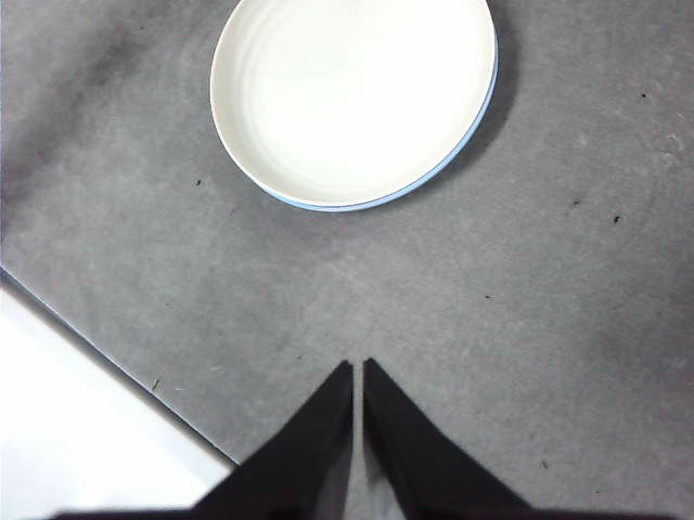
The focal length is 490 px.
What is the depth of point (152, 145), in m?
0.416
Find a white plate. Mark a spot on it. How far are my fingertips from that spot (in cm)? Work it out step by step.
Where the fingertips would meet: at (359, 375), depth ≈ 12.3 cm
White plate: at (354, 95), depth ≈ 36.1 cm
Ahead = object depth - fingertip depth = 36.1 - 12.3 = 23.8 cm
Right of the fingertips ≈ -0.2 cm
Down from the fingertips ≈ -15.0 cm
Straight-line distance = √(ahead² + right² + down²) = √(23.8² + (-0.2)² + (-15.0)²) = 28.1 cm
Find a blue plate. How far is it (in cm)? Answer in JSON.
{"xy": [461, 146], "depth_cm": 30.4}
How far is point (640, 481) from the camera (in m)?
0.257
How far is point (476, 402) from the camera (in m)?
0.290
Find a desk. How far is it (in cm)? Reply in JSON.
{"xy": [564, 324], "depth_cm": 28.5}
